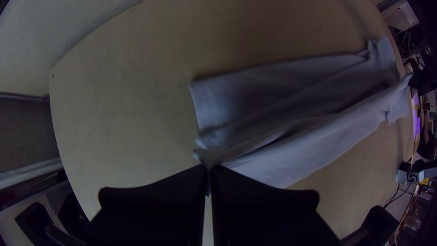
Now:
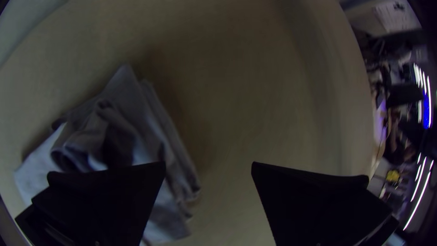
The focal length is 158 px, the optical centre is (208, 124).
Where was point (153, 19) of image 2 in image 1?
[313, 16]
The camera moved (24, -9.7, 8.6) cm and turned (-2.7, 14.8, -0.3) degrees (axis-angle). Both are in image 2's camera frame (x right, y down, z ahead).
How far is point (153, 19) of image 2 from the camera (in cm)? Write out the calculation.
In image 1: (313, 16)
Lens distortion: too large to triangulate
Estimated depth ~ 17.1 cm
